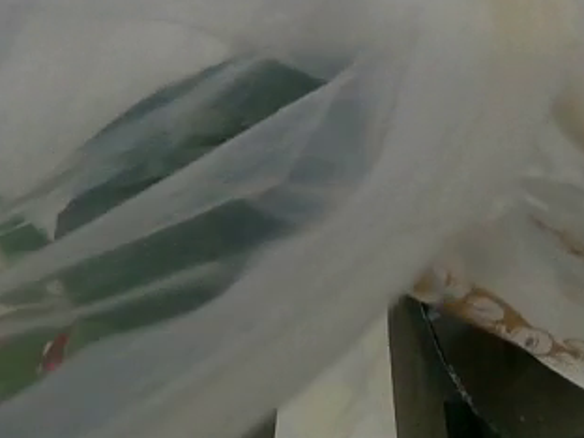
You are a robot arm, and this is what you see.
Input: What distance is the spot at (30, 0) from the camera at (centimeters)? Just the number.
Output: 26.2
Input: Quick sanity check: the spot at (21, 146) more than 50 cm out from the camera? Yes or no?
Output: no
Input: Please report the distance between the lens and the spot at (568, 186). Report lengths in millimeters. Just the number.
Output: 191
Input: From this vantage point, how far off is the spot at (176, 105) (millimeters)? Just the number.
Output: 246
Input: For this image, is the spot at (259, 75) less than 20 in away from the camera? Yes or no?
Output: yes
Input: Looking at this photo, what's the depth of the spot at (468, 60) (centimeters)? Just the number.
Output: 19.9
